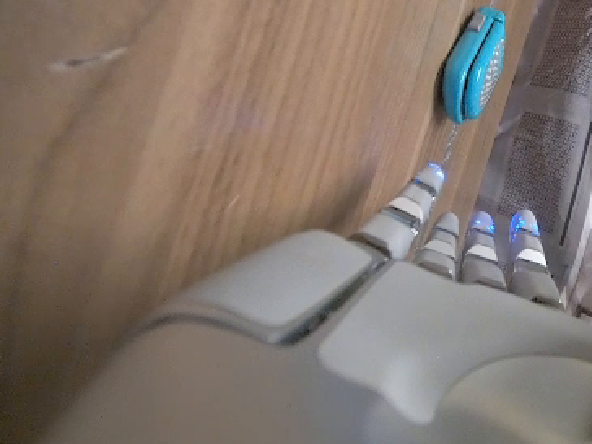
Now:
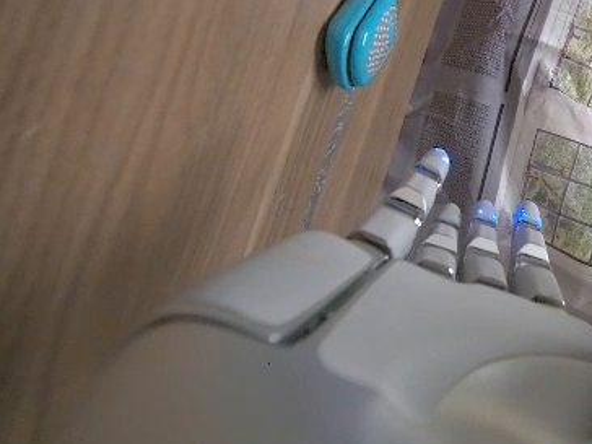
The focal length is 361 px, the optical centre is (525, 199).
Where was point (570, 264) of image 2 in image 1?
out of view
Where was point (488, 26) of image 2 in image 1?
[578, 44]
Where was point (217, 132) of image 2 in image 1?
[358, 179]
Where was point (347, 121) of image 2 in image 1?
[452, 150]
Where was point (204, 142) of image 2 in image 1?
[349, 189]
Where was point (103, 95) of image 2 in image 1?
[283, 160]
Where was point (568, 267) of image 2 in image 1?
out of view
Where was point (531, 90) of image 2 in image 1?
out of view
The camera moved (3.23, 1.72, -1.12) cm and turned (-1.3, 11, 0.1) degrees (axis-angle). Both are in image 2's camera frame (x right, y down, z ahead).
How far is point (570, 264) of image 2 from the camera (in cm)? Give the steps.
Match in image 1: out of view, so can't triangulate
Estimated depth: about 58.5 cm
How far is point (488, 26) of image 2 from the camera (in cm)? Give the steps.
Match in image 1: (578, 44)
Lens distortion: small, but non-square pixels can throw off triangulation
Estimated depth: about 57.8 cm
